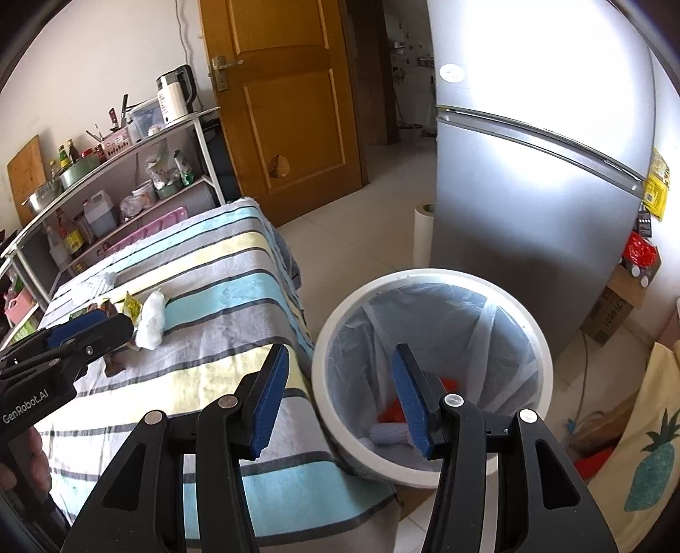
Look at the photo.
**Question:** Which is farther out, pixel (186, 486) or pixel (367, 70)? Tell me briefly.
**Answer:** I think pixel (367, 70).

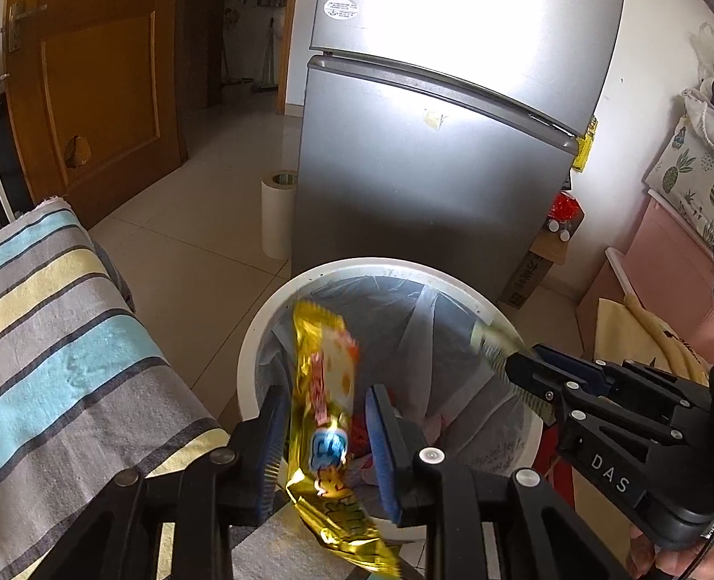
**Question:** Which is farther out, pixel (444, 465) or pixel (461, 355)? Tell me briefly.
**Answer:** I think pixel (461, 355).

